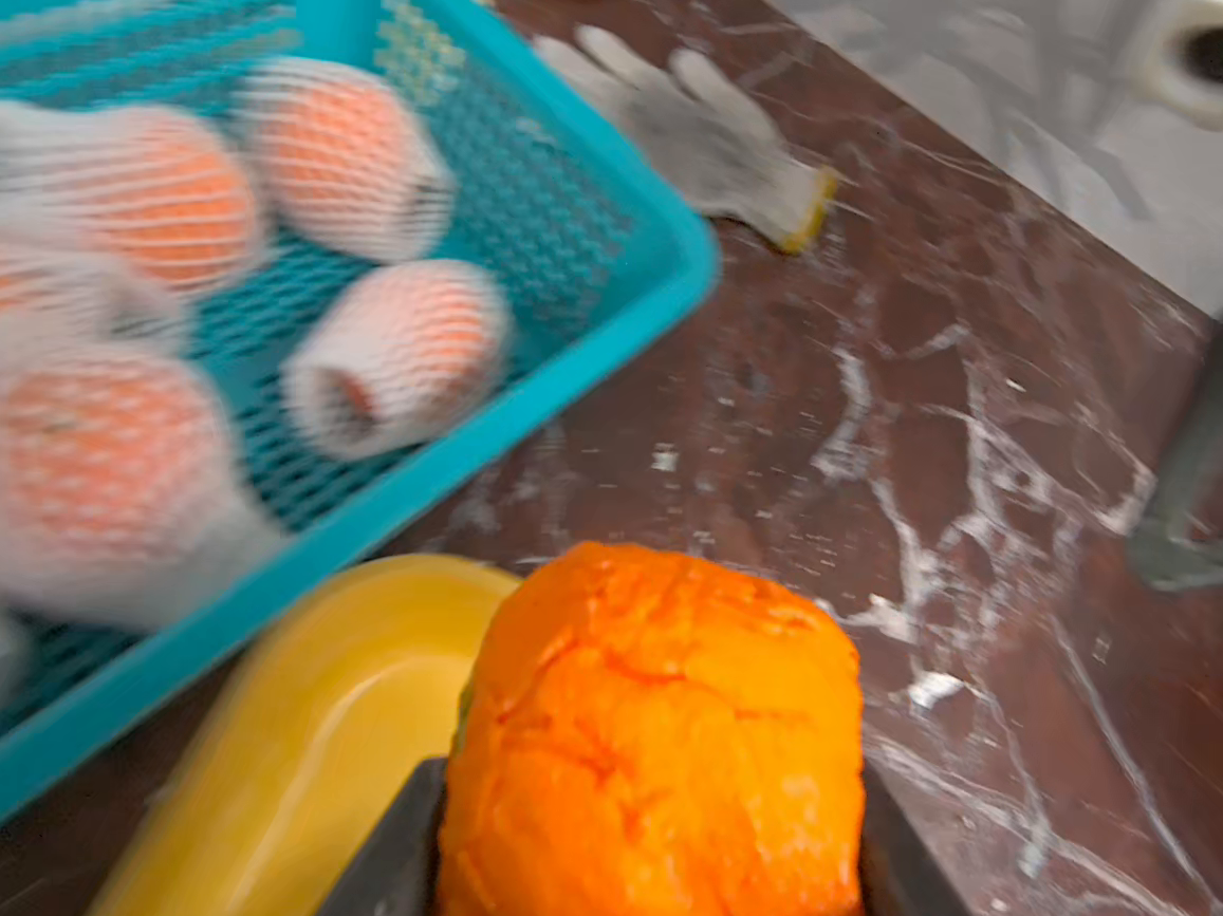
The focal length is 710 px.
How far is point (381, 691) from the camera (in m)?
0.27
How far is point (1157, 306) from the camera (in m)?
0.53
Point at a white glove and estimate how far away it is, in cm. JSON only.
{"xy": [710, 142], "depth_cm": 48.2}
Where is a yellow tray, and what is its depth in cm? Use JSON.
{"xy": [330, 714], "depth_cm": 25.4}
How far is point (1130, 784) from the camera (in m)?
0.33
